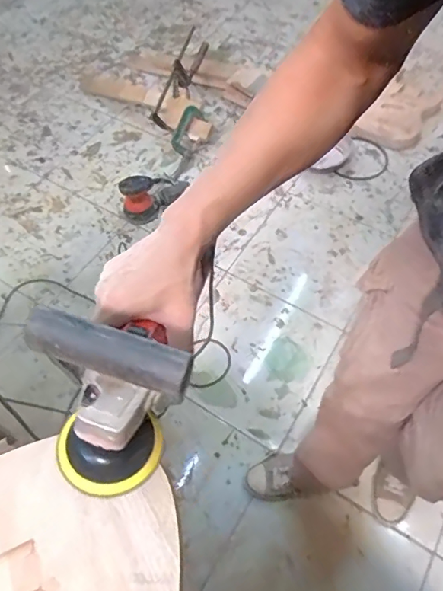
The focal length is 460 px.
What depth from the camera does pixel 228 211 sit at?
422 millimetres

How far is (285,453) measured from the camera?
1.12 m

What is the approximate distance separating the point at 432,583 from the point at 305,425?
16.31 inches

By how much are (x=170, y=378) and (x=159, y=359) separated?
0.02 m

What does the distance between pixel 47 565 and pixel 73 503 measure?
49 millimetres

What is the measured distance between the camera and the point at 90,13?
2201 millimetres

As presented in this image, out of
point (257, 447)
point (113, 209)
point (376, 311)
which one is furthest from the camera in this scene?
point (113, 209)

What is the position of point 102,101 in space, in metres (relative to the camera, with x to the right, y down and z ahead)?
(-0.469, -0.764, 1.791)

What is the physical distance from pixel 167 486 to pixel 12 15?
2391mm

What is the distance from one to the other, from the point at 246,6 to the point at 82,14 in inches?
31.80

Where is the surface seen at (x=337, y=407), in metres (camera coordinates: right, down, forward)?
(0.214, 0.206, 0.850)

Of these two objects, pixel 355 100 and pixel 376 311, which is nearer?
pixel 355 100

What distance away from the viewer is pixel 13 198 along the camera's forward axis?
1.56 metres

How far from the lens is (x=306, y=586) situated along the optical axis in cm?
100.5

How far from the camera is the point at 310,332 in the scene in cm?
130.2

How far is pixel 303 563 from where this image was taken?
102.8 centimetres

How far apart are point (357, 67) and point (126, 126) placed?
1497 mm

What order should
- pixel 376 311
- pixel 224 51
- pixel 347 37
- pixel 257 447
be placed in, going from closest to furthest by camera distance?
pixel 347 37 < pixel 376 311 < pixel 257 447 < pixel 224 51

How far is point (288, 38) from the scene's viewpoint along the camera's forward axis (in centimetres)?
205.5

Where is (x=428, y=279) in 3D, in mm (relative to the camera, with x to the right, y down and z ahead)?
(247, -19, 546)

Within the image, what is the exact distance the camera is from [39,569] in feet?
1.31

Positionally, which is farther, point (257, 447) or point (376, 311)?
point (257, 447)

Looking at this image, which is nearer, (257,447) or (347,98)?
(347,98)
